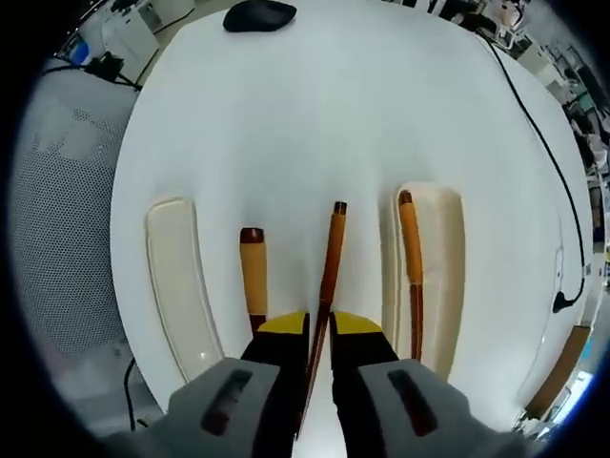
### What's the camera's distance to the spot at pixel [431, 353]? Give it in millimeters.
Its depth is about 113 mm.

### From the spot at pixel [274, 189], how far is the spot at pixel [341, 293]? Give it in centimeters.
About 8.2 cm.

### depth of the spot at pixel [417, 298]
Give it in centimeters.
It's about 11.7 cm away.

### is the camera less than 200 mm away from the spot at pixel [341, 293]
Yes

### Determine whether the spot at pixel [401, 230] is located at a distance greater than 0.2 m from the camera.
No

